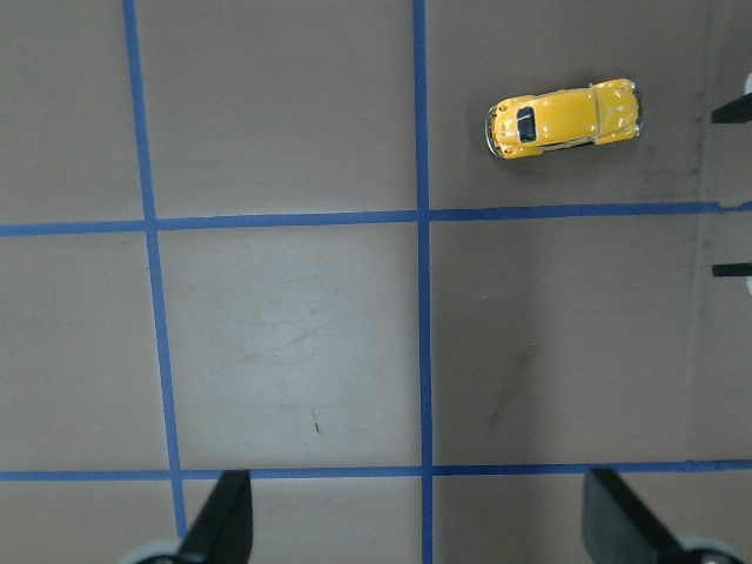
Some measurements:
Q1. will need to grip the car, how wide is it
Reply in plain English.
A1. 4.3 centimeters or so.

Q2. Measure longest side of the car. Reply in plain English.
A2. Estimated 11.8 centimeters.

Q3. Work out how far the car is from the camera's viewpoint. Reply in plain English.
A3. Looks like 41.2 centimeters.

